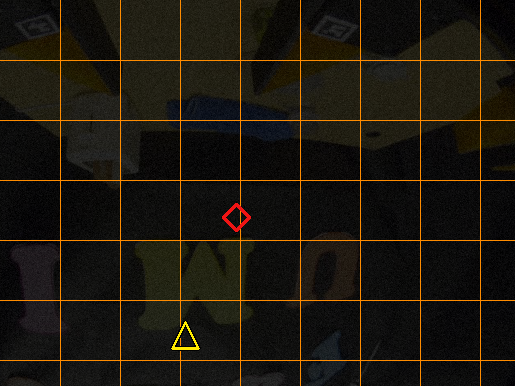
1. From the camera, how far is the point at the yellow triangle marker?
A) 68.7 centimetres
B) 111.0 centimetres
A)
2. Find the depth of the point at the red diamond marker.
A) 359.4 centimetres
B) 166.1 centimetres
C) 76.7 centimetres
C)
